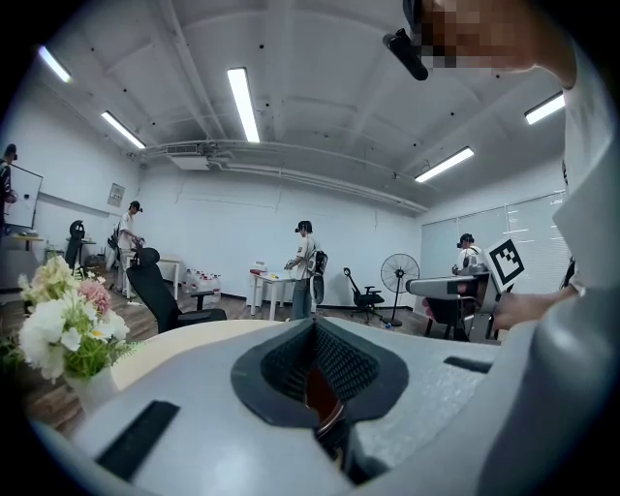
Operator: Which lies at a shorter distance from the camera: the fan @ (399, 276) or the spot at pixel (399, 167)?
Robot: fan @ (399, 276)
